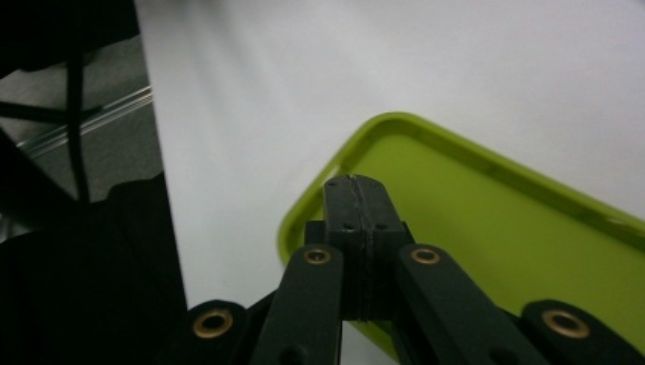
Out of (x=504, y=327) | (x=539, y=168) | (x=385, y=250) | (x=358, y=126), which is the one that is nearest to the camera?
(x=504, y=327)

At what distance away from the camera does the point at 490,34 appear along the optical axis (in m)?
0.159

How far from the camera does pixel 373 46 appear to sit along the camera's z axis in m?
0.170

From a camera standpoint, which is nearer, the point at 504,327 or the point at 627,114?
the point at 504,327

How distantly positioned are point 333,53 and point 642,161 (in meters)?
0.135

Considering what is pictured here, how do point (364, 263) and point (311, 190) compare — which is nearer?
point (364, 263)

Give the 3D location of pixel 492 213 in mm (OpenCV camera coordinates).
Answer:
(59, 11, 114)

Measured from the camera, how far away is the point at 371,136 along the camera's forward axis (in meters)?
0.138

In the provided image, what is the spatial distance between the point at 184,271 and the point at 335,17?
0.154 metres

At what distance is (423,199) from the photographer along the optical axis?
12.2cm

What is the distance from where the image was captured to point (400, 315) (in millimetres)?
71

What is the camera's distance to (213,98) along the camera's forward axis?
0.174 meters

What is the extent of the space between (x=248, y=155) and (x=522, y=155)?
11.3 centimetres

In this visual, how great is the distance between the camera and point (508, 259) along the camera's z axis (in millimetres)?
106

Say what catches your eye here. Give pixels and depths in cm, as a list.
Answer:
- green lid (487,221): 11.3 cm

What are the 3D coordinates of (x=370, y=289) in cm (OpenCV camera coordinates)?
(1.1, 2.4, 7.4)

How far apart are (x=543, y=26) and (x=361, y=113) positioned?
0.320 feet

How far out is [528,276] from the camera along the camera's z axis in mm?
103
